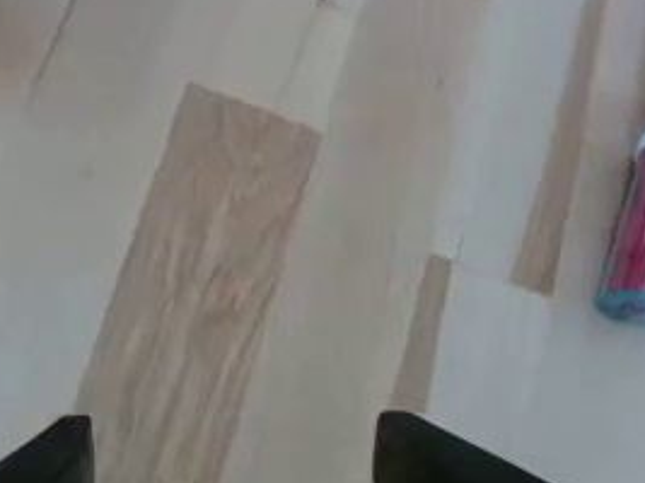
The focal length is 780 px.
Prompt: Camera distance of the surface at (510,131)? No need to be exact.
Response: About 0.29 m from the camera.

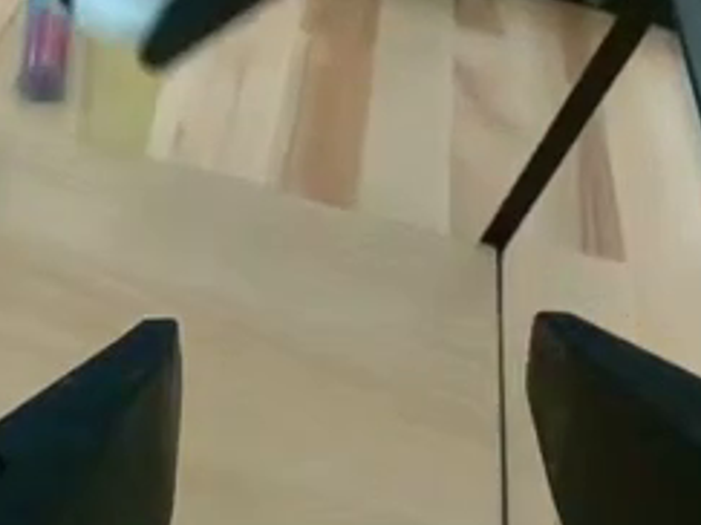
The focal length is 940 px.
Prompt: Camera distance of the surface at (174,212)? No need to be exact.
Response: About 0.33 m from the camera.

